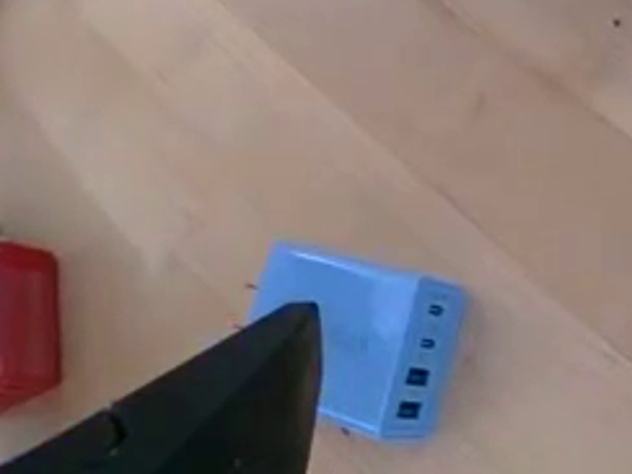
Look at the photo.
What distance separates the surface at x=628, y=16 from the camera, in inches? Answer in a sentence.

As far as I can tell, the surface at x=628, y=16 is 9.1 inches from the camera.

I'd like to know the distance between the surface at x=415, y=464 and the surface at x=55, y=154. I need it in inches. Answer in a sentence.

The Euclidean distance from the surface at x=415, y=464 to the surface at x=55, y=154 measures 8.8 inches.

Please tell me the depth of the surface at x=81, y=174 as seen from the camera. I need it in inches. Answer in a sentence.

The distance from the camera to the surface at x=81, y=174 is 14.6 inches.

depth of the surface at x=415, y=464
I need it in inches. Answer in a sentence.

The camera depth at the surface at x=415, y=464 is 9.6 inches.

Check which of the surface at x=55, y=154 and the surface at x=213, y=306 is farther from the camera. Answer in a sentence.

Between the surface at x=55, y=154 and the surface at x=213, y=306, the one lying at greater depth is the surface at x=55, y=154.

Judge whether the surface at x=405, y=24 lies more than 19 inches away from the camera. Reply YES or NO.

NO

